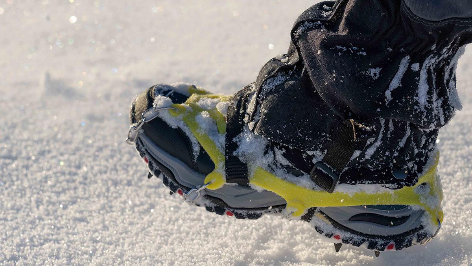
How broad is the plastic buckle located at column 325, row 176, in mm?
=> 27 mm
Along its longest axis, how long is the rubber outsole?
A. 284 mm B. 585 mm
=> A
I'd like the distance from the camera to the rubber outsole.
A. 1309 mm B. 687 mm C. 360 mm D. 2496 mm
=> B
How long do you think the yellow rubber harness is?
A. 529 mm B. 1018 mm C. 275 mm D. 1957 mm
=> C
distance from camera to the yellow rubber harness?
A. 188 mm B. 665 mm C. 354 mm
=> B
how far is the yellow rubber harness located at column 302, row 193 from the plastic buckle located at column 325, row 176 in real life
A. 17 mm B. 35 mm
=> B
